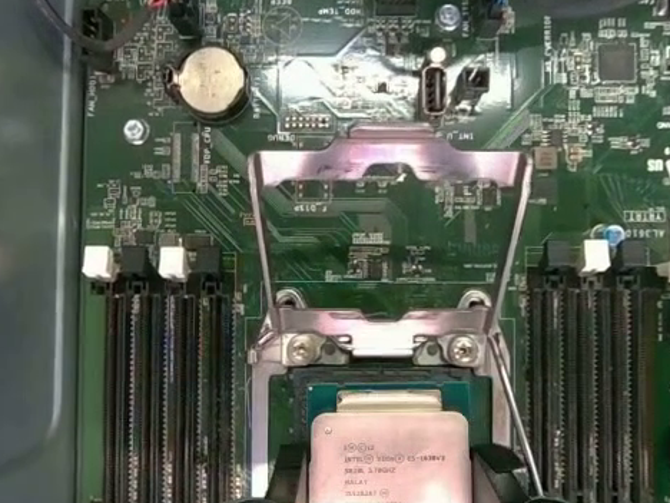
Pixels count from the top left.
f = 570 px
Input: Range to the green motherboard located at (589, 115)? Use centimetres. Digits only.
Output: 16.9
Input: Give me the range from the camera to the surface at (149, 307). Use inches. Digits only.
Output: 6.6
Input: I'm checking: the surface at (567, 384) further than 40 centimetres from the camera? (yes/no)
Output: No
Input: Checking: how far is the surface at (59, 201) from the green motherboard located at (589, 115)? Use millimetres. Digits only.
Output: 159
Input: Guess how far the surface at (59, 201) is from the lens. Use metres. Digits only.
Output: 0.166
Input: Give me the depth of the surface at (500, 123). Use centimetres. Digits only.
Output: 17.0
